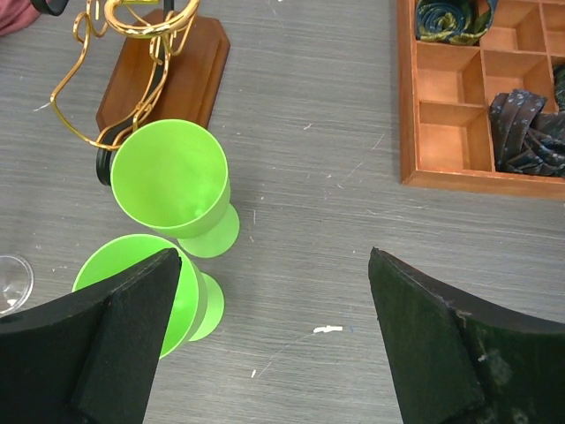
Q1. whats closer to the camera the spot at pixel x=211, y=344 or the spot at pixel x=362, y=18
Answer in a sentence.
A1. Measured from the camera, the closer of the spot at pixel x=211, y=344 and the spot at pixel x=362, y=18 is the spot at pixel x=211, y=344.

Q2. Estimate the camera's range to the spot at pixel x=33, y=386. Answer in a sentence.
A2. In camera coordinates, the spot at pixel x=33, y=386 has a depth of 6.3 cm.

Q3. Which of the two, the spot at pixel x=268, y=237 or the spot at pixel x=88, y=280, is further from the camera? Answer in a sentence.
A3. Measured from the camera, the farther of the spot at pixel x=268, y=237 and the spot at pixel x=88, y=280 is the spot at pixel x=268, y=237.

